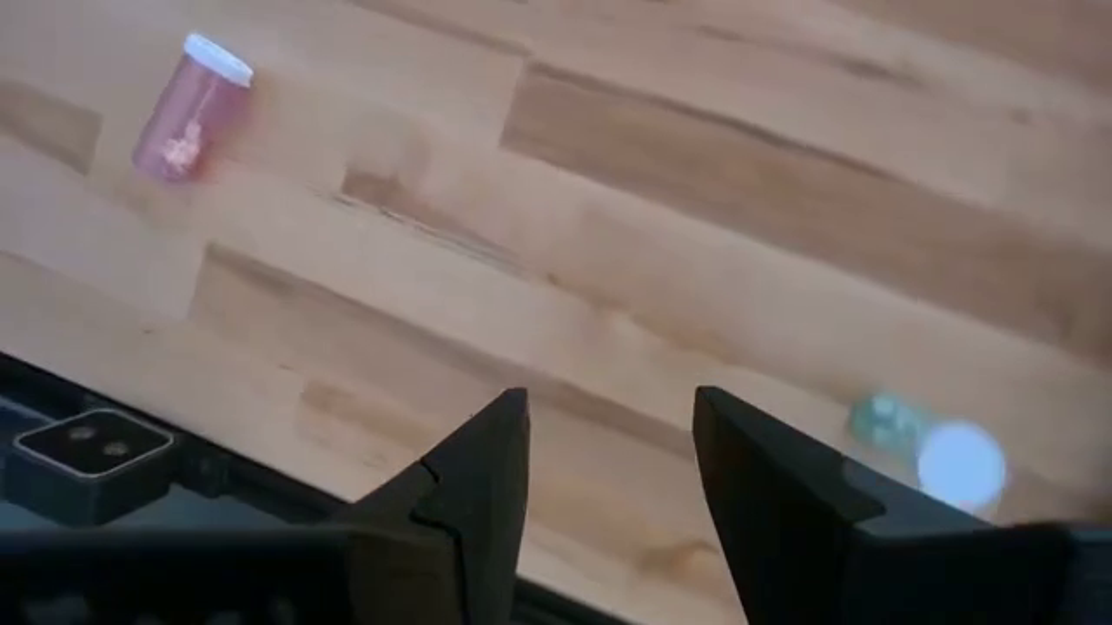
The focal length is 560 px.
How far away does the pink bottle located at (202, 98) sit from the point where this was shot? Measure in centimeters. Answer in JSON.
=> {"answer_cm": 25.7}
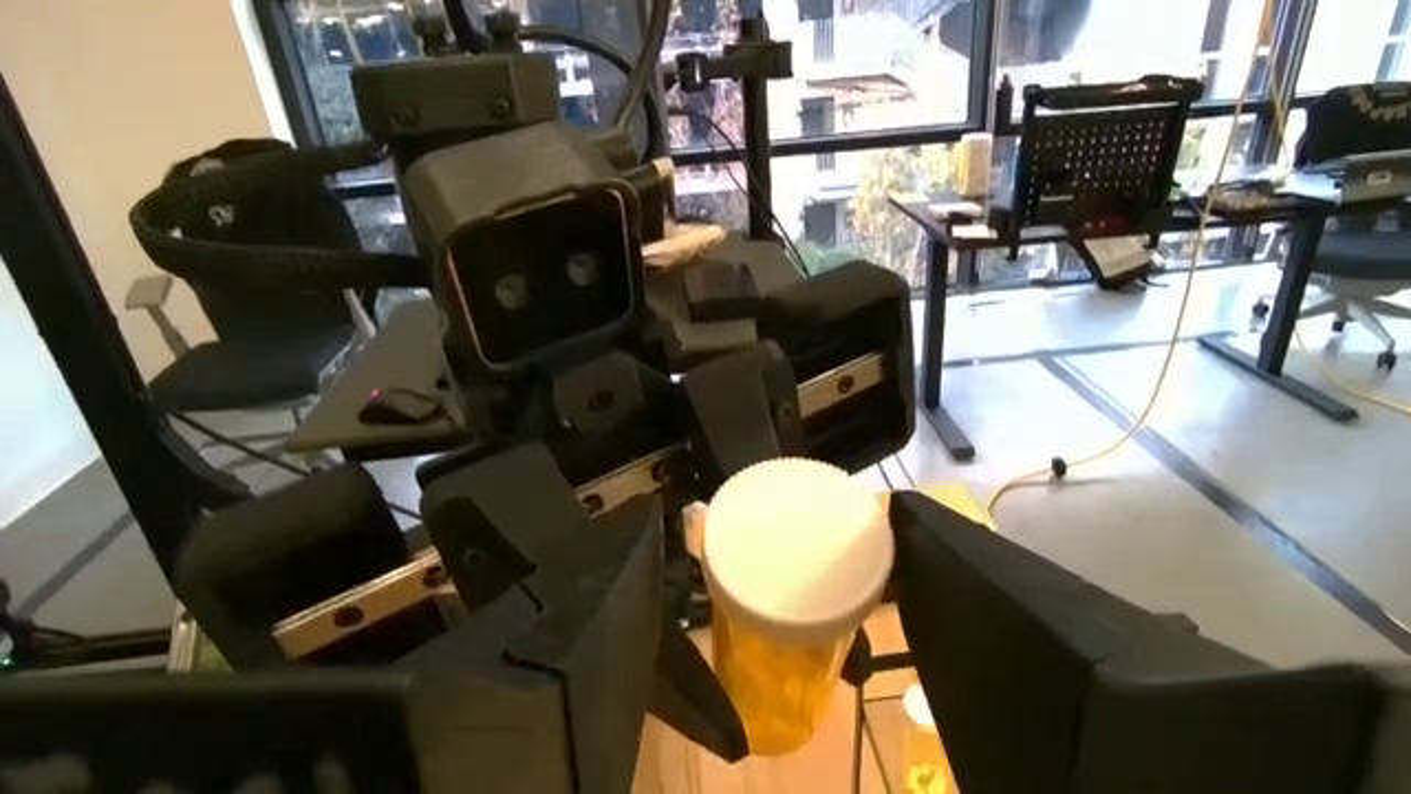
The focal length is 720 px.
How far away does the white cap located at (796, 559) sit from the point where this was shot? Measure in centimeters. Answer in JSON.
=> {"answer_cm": 9.9}
